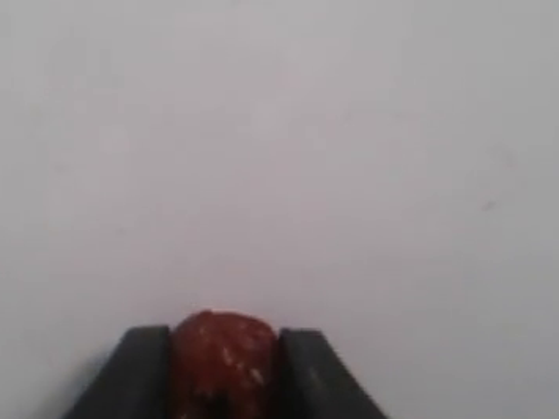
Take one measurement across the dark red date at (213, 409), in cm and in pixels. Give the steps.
True size ≈ 1.4 cm
Edge pixels: (171, 409), (275, 411)
Size in the image = √((275 − 171)² + (411 − 409)²) = 104 px
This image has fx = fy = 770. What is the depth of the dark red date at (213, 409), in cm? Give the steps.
Depth = focal length × true size ÷ size in the image = 770 × 1.4 ÷ 104 = 10.4 cm
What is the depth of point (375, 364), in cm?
13.3
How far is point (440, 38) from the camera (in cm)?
12.5
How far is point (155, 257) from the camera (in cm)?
12.8
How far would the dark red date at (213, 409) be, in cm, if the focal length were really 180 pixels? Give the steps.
Depth = focal length × true size ÷ size in the image = 180 × 1.4 ÷ 104 = 2.4 cm
